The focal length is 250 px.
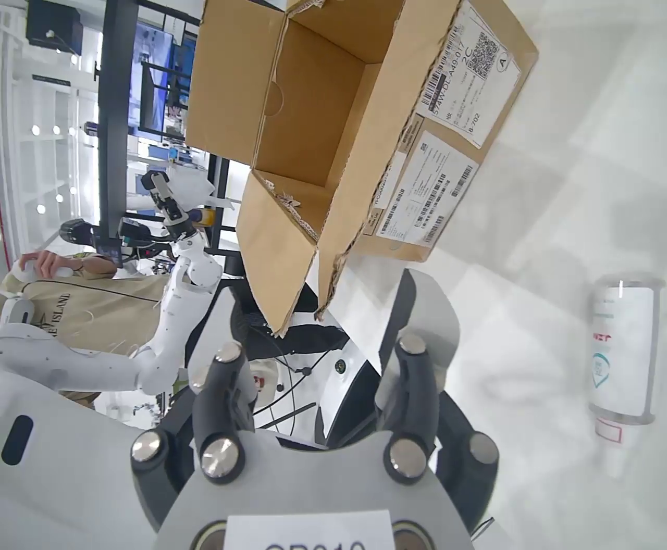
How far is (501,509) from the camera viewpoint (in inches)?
9.15

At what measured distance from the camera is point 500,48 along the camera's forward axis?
0.628 ft

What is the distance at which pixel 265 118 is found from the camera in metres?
0.419

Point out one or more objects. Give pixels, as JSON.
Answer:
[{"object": "clear bottle", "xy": [622, 354]}]

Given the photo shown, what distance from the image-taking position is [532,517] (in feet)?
0.684

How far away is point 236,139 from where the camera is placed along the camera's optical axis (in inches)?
17.34

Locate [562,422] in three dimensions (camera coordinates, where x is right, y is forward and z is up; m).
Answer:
(0.207, 0.199, -0.118)

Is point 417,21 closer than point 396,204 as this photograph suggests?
Yes

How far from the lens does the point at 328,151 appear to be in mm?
488

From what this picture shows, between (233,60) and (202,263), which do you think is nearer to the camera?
(233,60)

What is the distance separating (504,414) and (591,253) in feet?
0.548

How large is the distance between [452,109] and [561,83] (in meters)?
0.108

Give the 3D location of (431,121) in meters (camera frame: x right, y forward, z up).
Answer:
(0.098, 0.209, 0.138)

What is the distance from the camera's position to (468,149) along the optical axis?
24.4 cm

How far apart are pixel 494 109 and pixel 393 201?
0.440ft

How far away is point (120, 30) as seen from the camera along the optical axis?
624 millimetres

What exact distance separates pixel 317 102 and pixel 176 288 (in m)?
0.530

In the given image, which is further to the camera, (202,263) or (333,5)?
(202,263)
